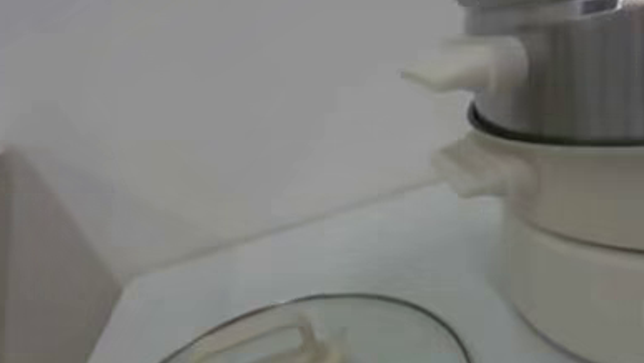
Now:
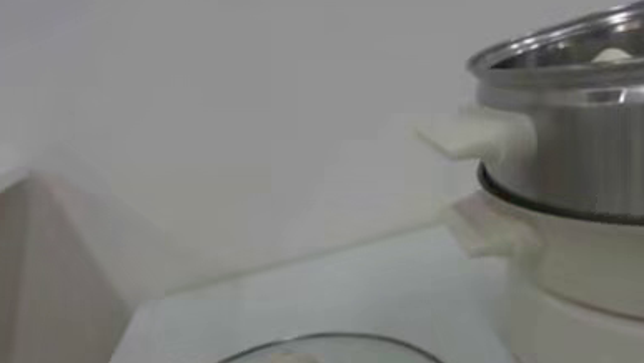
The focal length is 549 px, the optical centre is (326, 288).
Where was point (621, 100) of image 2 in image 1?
[618, 7]
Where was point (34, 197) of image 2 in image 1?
[15, 171]
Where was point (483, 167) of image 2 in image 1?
[473, 106]
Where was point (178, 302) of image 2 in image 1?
[170, 274]
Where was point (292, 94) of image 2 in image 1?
[275, 52]
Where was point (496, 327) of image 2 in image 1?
[494, 279]
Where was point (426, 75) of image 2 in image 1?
[414, 26]
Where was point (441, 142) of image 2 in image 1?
[427, 74]
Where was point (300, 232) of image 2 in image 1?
[291, 197]
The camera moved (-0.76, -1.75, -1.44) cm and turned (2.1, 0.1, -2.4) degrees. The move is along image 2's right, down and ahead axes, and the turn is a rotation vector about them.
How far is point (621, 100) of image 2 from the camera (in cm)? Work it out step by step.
Same point in image 1: (618, 7)
Lens distortion: small
With the camera's turn undone = (618, 7) rotated by (-2.1, -0.1, 2.4) degrees = (623, 44)
Parallax in y = 44 − 100 = -56 px
Pixels from centre = 44 − 288 = -244 px
Depth = (focal length × move down − pixels from centre × move ahead) ÷ parallax = (549 × (-1.75) − (-244) × (-1.44)) ÷ (-56) = (-960.75 − 351.36) ÷ (-56) = -1312.11 ÷ (-56) = 23.4 cm
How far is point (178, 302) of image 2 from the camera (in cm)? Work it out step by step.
Same point in image 1: (170, 274)
Lens distortion: small
With the camera's turn undone = (170, 274) rotated by (-2.1, -0.1, 2.4) degrees = (169, 288)
Parallax in y = 288 − 302 = -14 px
Pixels from centre = 288 − 288 = 0 px
Depth = (focal length × move down − pixels from centre × move ahead) ÷ parallax = (549 × (-1.75) − 0 × (-1.44)) ÷ (-14) = (-960.75 − 0) ÷ (-14) = -960.75 ÷ (-14) = 68.6 cm
